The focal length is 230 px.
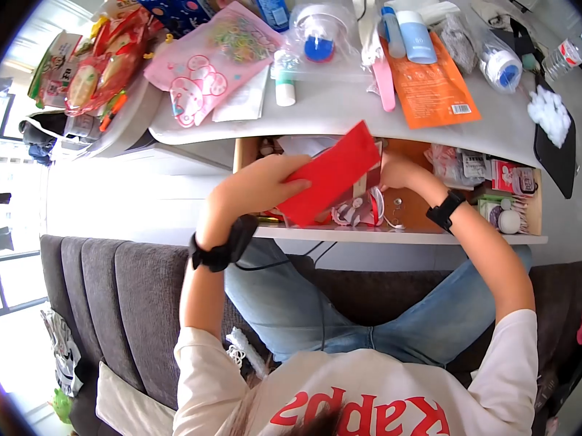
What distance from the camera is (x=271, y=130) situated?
12.28 inches

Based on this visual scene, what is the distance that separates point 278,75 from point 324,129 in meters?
0.107

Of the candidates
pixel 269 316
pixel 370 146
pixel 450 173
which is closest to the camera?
pixel 370 146

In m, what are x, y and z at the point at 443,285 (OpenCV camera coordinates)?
(0.342, 0.153, 0.405)

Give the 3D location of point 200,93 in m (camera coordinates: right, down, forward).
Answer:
(-0.149, -0.200, 0.300)

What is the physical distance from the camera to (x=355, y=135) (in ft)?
0.858

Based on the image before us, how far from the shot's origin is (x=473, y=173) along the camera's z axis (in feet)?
0.961

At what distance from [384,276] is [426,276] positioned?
109 millimetres

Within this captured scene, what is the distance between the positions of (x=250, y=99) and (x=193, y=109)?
0.099 metres

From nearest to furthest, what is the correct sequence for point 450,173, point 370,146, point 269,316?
point 370,146 → point 450,173 → point 269,316

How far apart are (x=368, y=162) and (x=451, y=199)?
0.423ft

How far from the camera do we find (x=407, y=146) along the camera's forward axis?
383 millimetres

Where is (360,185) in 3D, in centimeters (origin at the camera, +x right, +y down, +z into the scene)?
(10.8, -5.1, 33.7)

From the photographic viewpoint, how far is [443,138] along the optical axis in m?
0.262

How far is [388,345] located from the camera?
0.343 meters

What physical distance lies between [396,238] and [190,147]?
56.7cm

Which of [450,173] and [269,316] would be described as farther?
[269,316]

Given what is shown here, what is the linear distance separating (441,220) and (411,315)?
0.254 m

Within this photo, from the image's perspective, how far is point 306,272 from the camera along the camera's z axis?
1.767ft

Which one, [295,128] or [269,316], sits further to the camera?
[269,316]

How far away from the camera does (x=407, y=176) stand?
0.940ft

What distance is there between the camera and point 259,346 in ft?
1.558
